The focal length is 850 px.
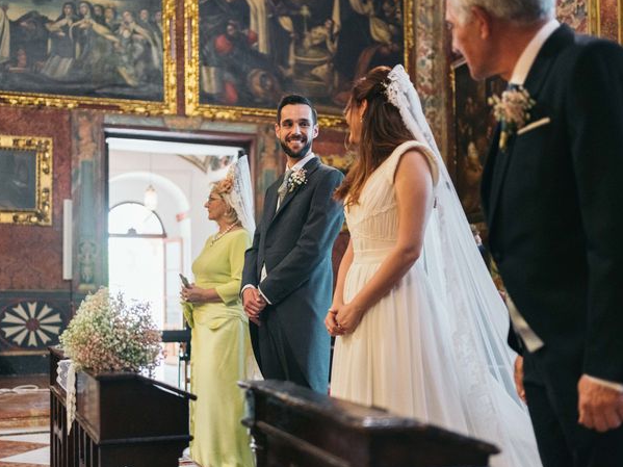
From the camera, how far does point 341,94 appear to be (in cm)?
1339

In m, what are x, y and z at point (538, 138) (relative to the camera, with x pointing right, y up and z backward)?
(0.54, 0.22, -2.01)

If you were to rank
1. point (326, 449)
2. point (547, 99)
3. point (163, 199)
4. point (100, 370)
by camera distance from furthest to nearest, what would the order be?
point (163, 199) > point (100, 370) > point (547, 99) > point (326, 449)

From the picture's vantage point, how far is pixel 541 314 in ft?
6.49

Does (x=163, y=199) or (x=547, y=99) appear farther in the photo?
(x=163, y=199)

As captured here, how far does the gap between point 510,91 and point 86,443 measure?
93.7 inches

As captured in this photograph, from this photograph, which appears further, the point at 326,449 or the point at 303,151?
the point at 303,151

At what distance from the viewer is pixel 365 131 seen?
354 centimetres

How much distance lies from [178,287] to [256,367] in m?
16.4

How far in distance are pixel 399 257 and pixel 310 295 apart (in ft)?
4.38

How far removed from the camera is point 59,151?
11.9 m

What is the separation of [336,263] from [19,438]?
6.83 metres

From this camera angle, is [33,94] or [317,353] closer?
[317,353]

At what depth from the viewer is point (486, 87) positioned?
12.9 m

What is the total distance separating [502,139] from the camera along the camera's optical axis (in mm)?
2144

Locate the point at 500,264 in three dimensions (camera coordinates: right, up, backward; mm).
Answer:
(476, -78, -2134)

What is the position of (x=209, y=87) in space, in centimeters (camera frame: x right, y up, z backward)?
(-151, 216, -1263)

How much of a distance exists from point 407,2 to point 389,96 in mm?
10963

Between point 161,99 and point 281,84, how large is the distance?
188 cm

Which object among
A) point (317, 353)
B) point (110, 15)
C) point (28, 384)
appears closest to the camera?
point (317, 353)

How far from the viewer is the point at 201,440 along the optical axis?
5380 millimetres

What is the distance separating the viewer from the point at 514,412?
3578 millimetres

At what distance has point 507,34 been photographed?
6.97 feet
